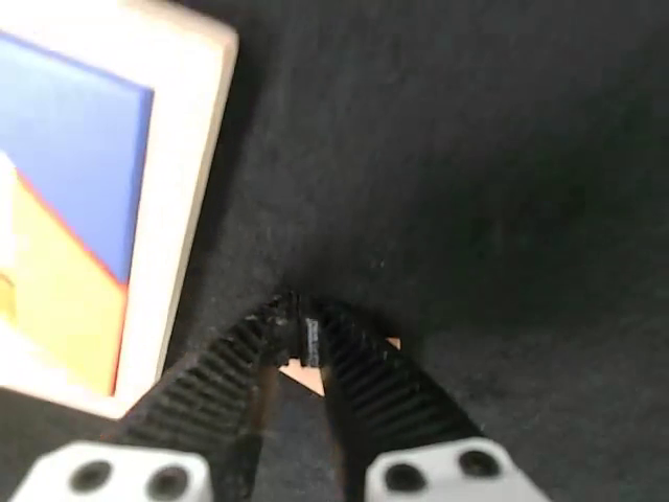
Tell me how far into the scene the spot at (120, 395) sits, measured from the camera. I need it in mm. approx. 137 mm
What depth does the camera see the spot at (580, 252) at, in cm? approx. 10.2 cm
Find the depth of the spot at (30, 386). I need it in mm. approx. 141 mm
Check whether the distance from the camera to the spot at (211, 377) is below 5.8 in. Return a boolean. true
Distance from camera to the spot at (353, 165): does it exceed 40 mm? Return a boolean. true
